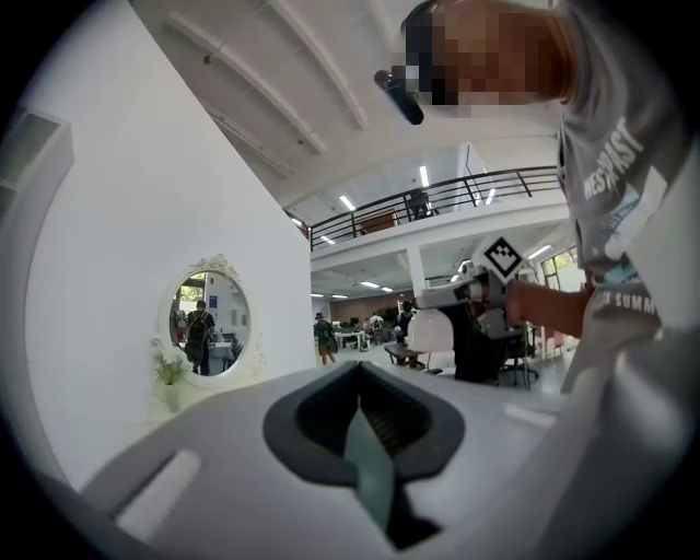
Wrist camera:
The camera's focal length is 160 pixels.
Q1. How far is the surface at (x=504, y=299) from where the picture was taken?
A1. approx. 7.5 inches

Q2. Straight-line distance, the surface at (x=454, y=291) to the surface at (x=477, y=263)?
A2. approx. 2.2 inches

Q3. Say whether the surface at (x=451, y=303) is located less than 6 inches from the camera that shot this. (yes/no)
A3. no

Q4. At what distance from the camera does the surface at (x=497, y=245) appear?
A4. approx. 8.0 inches

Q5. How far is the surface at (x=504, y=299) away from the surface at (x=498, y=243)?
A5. approx. 3.4 inches

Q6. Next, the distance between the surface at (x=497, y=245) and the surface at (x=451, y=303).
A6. approx. 4.6 inches

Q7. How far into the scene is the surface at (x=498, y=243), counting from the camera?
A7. approx. 8.1 inches

